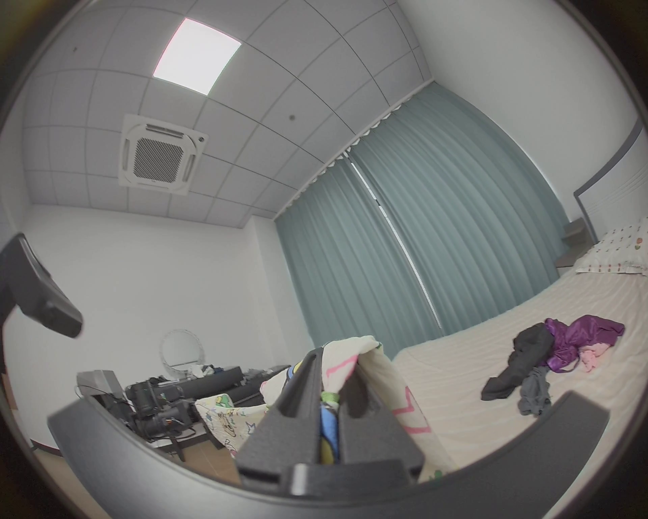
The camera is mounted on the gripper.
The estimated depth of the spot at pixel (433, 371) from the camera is 0.77 m.
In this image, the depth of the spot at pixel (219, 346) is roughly 1.84 m.
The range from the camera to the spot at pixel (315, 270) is 2.46 m.
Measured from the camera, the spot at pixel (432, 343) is 1.21 m away.
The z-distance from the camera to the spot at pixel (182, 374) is 1.34 m.
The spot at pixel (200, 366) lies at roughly 1.42 m from the camera.
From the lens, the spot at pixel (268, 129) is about 1.62 m away.
